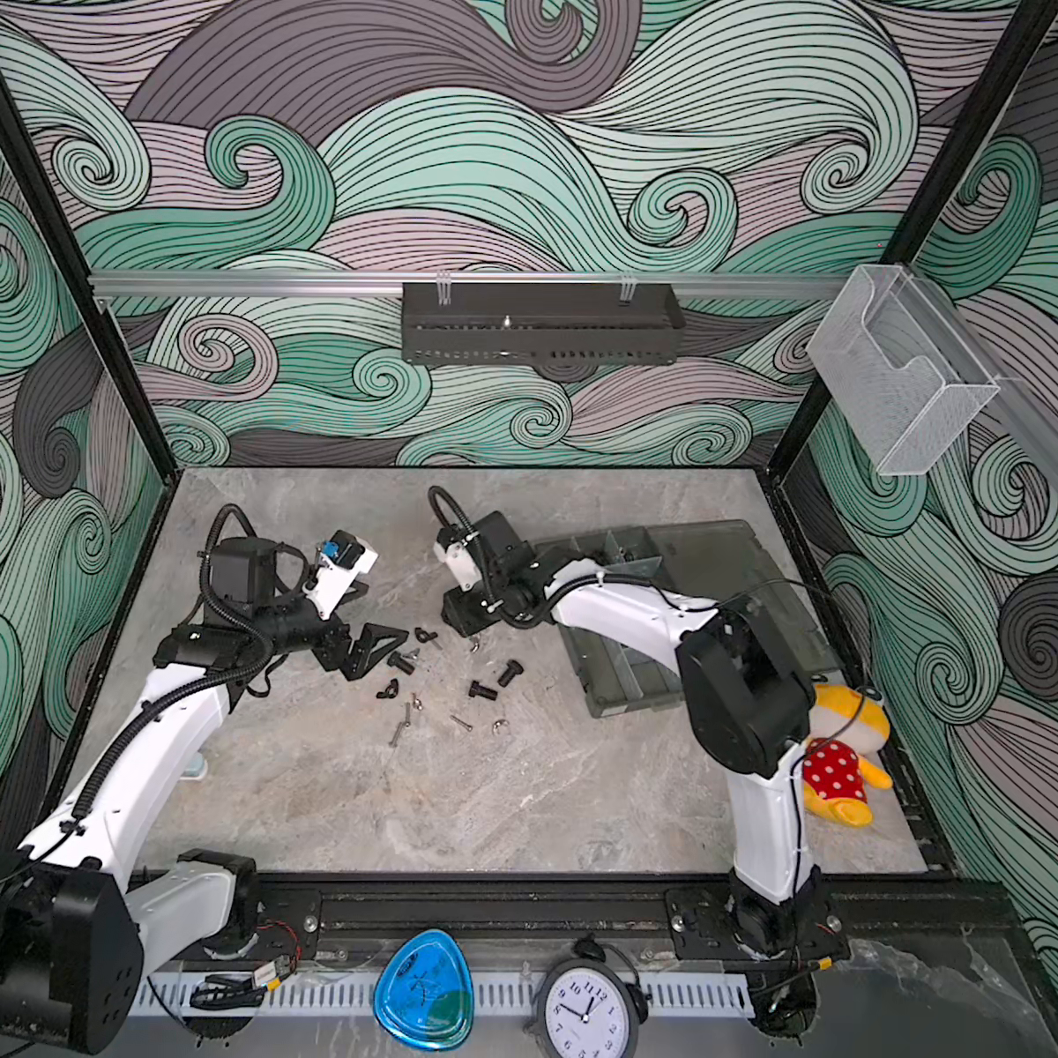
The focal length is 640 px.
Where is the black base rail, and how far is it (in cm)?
(884, 920), 76.8 cm
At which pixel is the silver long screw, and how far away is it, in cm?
(408, 706), 92.9 cm
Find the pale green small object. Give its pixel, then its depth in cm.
(194, 771), 84.1 cm
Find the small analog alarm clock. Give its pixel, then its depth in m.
(594, 1003), 0.681 m
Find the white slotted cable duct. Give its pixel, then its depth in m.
(511, 996), 0.710 m
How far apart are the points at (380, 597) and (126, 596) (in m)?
0.449
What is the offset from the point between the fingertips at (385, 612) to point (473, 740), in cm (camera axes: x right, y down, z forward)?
11.3, 19.5, 11.1
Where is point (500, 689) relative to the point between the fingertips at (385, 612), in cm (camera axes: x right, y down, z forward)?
15.4, 13.6, 15.6
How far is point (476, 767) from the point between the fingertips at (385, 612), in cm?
26.6
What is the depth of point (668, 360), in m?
0.923
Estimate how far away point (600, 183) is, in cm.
87.6
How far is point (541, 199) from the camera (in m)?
0.889
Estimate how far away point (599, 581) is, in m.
0.641
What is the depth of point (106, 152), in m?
0.840
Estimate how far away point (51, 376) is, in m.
0.917
